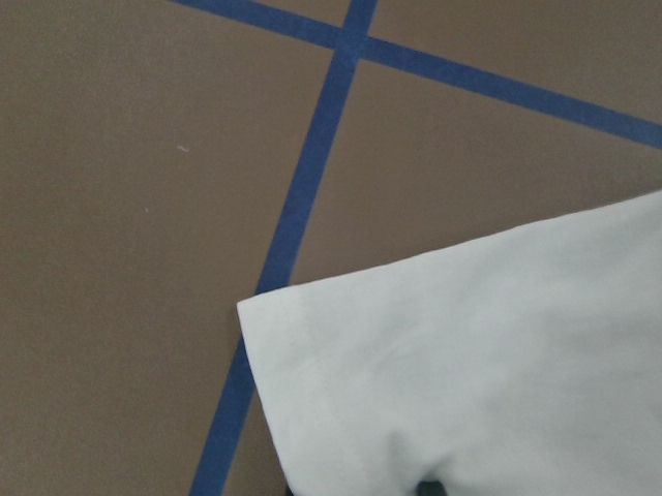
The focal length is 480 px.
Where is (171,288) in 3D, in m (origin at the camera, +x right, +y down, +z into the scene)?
(-0.055, 0.013, 0.165)

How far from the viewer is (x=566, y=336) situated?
0.168m

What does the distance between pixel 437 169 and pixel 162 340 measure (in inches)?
4.49

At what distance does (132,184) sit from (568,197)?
6.25 inches

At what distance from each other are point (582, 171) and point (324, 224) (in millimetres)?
100

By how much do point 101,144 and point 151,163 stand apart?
0.064ft

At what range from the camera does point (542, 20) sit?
19.2 cm

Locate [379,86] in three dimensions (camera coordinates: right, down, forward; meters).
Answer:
(0.018, -0.063, 0.183)

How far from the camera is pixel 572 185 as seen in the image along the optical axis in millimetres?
180

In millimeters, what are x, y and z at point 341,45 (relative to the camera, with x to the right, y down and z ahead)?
(4, -79, 185)

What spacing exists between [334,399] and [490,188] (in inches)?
3.71

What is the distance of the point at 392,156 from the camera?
17.8cm

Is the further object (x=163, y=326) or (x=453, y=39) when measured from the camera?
(x=453, y=39)

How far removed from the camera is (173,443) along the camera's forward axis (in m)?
0.156

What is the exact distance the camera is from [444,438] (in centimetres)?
15.5

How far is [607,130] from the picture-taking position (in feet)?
0.605

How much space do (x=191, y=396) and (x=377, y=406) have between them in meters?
0.061

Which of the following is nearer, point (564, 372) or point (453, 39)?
point (564, 372)

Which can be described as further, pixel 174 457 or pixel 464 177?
pixel 464 177

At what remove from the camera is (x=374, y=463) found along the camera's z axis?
152mm

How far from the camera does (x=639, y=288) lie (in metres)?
0.173
